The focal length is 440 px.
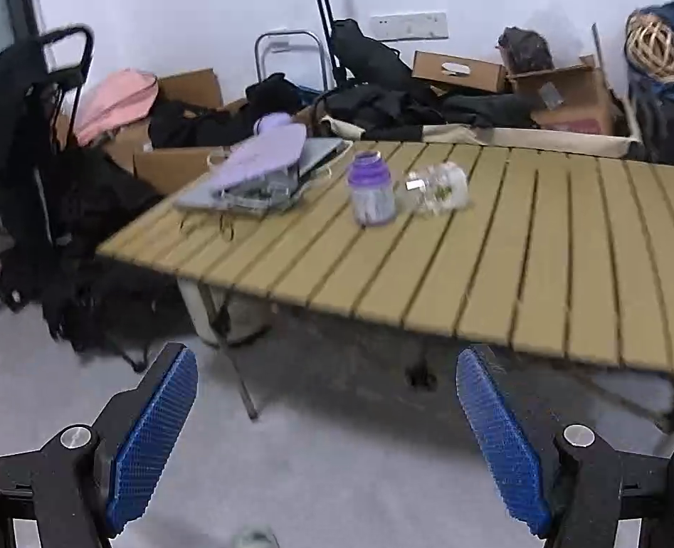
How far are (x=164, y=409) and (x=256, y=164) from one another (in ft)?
2.345

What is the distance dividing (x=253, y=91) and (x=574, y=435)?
121.5 cm

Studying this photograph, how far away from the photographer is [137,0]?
1533 mm

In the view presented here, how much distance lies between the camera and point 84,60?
1.060 metres

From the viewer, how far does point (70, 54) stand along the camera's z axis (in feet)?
4.945

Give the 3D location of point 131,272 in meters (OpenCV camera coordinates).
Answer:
(-0.539, 0.004, 1.064)

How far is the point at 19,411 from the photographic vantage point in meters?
1.041

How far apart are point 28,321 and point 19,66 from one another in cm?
104.7

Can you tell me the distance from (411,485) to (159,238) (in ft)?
2.175

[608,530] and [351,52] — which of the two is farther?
[351,52]

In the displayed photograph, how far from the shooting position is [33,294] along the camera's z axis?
1.447m

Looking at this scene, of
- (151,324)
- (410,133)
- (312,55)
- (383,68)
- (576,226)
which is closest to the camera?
(576,226)

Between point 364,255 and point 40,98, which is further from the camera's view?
point 40,98

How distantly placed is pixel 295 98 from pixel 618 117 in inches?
36.67

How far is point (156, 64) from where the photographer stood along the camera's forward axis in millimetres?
1722

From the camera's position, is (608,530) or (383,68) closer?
(608,530)

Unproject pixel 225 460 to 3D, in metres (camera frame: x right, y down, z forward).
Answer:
(-0.240, 0.418, 0.887)

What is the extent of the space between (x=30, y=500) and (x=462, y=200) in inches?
24.67

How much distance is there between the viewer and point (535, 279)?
0.484 metres

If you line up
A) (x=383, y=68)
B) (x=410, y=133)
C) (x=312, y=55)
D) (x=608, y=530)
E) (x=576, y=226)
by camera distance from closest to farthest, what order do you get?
1. (x=608, y=530)
2. (x=576, y=226)
3. (x=410, y=133)
4. (x=383, y=68)
5. (x=312, y=55)

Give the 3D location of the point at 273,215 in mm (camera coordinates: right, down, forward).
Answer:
(-106, -97, 722)

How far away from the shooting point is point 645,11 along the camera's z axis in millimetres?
815

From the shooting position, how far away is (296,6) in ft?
4.346
